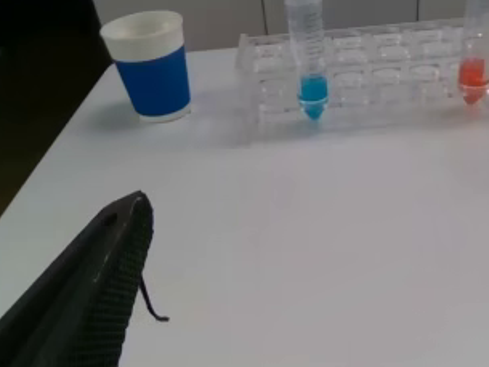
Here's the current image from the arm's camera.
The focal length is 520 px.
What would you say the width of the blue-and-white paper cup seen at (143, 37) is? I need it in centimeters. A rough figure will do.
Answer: about 6 cm
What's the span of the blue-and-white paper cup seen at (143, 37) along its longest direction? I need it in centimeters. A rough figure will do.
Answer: about 10 cm
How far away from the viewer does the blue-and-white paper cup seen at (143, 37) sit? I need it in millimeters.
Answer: about 466 mm
